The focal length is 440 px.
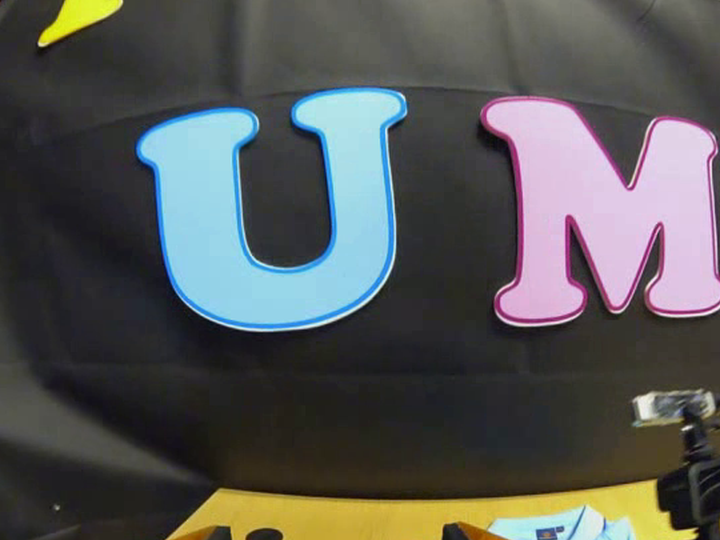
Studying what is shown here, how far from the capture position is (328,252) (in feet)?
1.596

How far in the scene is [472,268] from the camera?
1.570 ft

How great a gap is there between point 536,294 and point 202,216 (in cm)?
41.1

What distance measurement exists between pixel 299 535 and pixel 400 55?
0.747 metres

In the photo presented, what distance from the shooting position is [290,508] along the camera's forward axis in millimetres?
565

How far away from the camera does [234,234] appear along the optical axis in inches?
19.41

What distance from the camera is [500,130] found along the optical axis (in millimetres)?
464

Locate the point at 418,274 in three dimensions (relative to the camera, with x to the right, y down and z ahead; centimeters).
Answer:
(6.6, 0.4, 48.4)

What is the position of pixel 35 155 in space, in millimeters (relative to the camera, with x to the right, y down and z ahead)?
(-501, -235, 511)

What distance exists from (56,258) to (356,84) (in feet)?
1.642

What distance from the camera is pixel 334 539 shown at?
0.477 meters

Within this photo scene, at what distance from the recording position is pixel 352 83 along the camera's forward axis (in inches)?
18.90

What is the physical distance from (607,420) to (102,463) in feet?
2.577

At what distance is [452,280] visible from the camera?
1.578 feet

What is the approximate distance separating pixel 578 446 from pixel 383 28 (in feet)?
2.265

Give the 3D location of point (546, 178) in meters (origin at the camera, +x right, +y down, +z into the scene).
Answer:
(0.217, -0.129, 0.459)

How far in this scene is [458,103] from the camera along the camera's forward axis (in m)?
0.472

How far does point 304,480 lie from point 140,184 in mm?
553
